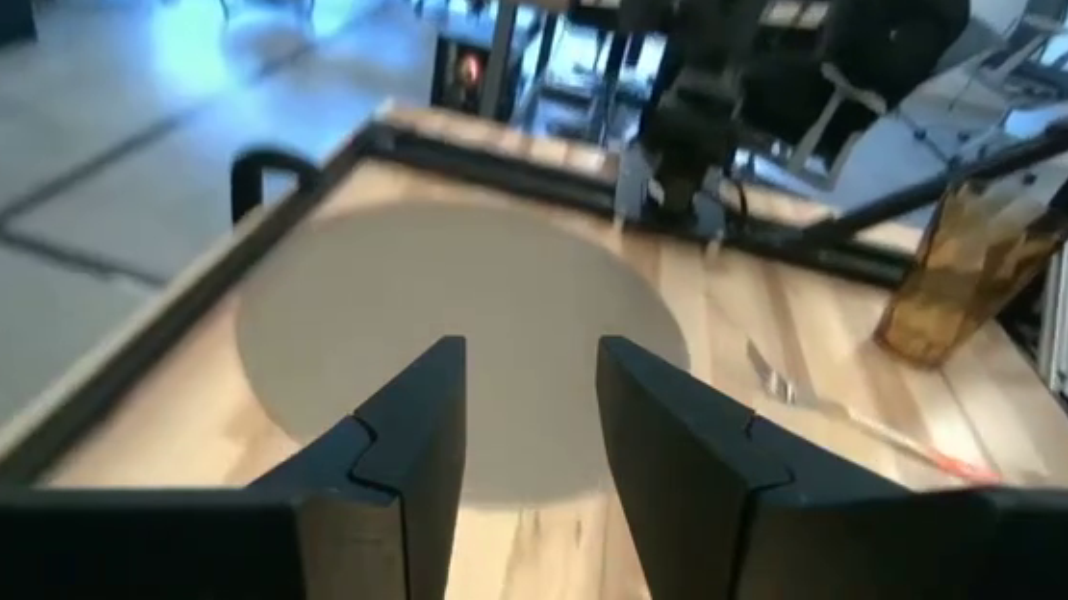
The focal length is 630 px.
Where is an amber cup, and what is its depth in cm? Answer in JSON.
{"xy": [982, 254], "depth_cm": 51.0}
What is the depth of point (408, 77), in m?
3.520
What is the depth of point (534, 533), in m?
0.377
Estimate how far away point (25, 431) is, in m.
0.362
